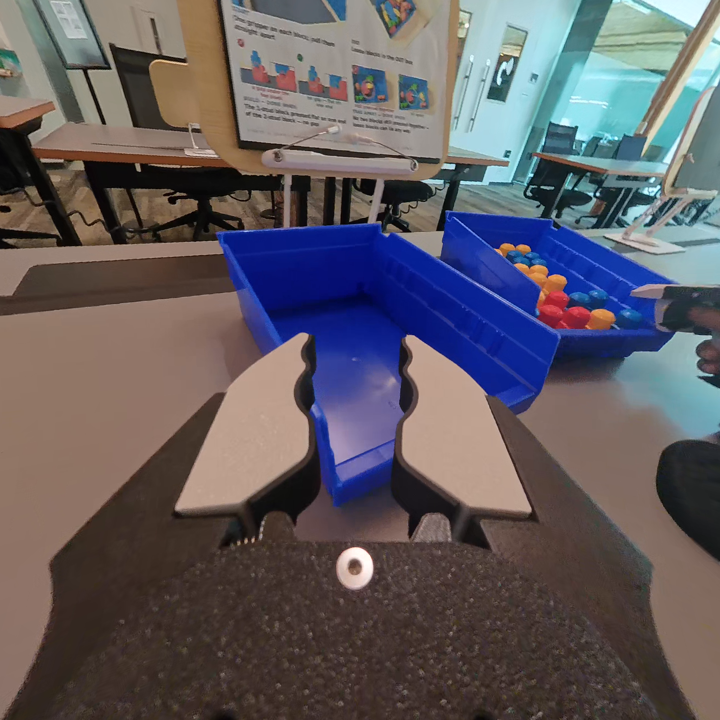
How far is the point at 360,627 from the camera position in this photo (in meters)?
0.043

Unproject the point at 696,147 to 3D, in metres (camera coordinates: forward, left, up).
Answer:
(0.791, -0.883, 0.557)

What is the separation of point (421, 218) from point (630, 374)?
346.6 cm

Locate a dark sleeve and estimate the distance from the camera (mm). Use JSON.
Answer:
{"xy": [693, 487], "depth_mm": 248}

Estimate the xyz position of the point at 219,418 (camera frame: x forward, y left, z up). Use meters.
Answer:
(0.082, 0.038, -0.016)

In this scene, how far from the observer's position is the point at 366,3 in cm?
34.9

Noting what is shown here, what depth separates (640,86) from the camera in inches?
173.99

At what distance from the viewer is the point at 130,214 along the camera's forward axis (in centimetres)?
251.8

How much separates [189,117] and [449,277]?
1643 millimetres

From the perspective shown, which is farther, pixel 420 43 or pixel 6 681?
pixel 420 43

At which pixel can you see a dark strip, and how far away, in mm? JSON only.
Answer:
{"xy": [117, 280], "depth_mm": 419}

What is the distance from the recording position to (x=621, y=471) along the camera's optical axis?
0.902 ft

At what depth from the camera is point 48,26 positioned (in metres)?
1.575

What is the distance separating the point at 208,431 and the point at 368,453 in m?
0.137

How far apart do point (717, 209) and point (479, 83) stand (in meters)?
4.324

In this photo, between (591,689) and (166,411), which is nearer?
(591,689)

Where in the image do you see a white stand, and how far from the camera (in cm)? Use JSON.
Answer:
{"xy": [341, 162], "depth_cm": 37.8}

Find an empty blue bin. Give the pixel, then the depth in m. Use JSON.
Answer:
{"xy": [311, 265], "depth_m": 0.398}

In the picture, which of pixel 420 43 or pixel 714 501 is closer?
pixel 714 501

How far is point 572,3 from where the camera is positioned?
14.286 ft

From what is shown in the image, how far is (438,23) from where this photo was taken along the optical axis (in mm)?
389
